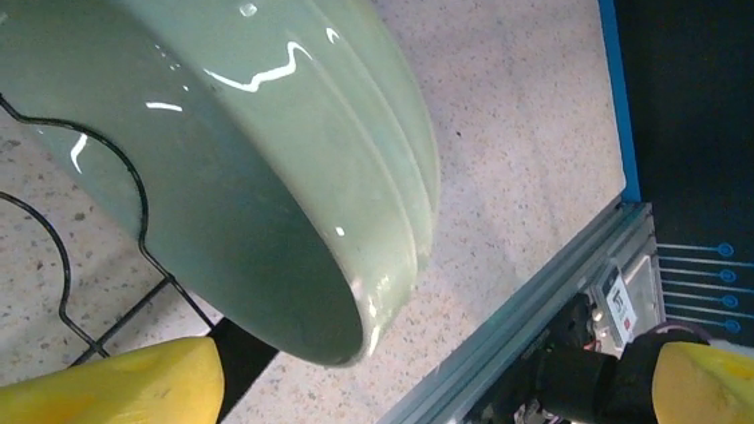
**How far is the fingertip position from the pale green bowl at pixel [243, 125]? Reply in plain English.**
Straight-line range from the fingertips to the pale green bowl at pixel [243, 125]: 2.2 inches.

